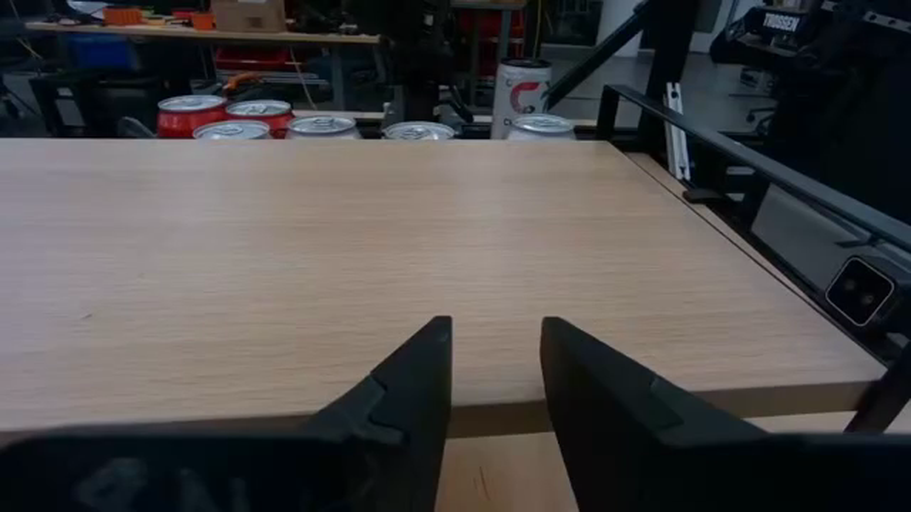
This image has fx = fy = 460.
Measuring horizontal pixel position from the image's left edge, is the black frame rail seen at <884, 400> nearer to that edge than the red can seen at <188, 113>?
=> No.
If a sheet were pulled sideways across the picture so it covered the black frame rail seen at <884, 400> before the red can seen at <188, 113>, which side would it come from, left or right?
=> Right.
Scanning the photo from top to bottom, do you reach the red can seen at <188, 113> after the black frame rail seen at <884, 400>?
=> No.
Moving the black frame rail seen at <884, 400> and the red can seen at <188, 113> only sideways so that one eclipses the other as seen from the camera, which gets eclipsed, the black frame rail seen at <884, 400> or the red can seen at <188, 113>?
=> The red can.
